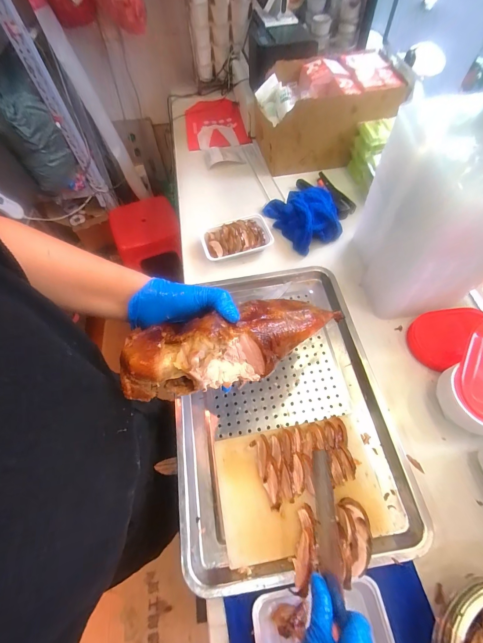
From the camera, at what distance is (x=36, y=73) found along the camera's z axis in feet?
3.139

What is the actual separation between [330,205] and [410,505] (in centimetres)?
58.7

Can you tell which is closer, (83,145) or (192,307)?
(192,307)

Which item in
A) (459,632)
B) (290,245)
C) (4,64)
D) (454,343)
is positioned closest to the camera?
(459,632)

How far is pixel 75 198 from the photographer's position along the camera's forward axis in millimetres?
1264

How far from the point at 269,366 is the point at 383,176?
422 mm

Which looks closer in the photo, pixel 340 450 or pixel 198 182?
pixel 340 450

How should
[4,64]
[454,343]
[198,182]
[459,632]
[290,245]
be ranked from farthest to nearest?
[4,64]
[198,182]
[290,245]
[454,343]
[459,632]

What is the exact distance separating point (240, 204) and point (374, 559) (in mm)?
792

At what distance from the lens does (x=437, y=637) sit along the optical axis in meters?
0.320

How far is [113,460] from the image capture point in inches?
10.42

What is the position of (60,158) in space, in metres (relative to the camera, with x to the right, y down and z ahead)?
(-0.686, -0.621, 1.067)

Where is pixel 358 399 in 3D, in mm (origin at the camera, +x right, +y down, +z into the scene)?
(198, 132, 474)

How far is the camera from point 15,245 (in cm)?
29.8

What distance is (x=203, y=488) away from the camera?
0.427m

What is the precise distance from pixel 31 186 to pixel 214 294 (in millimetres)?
1339

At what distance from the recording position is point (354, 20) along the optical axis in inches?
29.14

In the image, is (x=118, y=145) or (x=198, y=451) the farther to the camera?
(x=118, y=145)

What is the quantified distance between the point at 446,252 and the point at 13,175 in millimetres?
1519

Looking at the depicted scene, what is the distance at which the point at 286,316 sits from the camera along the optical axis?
0.339 m

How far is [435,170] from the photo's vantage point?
39.1 centimetres

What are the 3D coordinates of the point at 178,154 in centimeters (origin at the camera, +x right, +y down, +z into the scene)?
(-20.5, -53.9, 90.6)

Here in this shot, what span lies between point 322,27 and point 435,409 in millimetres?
1004
